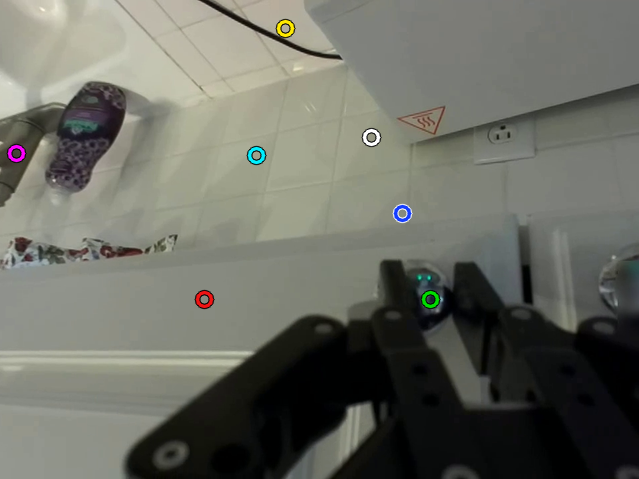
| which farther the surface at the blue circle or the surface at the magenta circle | the surface at the magenta circle |
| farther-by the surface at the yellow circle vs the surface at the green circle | 56.4 cm |
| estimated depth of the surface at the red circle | 24.4 cm |
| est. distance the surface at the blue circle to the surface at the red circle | 40.0 cm |
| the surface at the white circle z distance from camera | 68.6 cm |
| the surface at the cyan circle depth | 78.2 cm |
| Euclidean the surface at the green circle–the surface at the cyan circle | 64.0 cm |
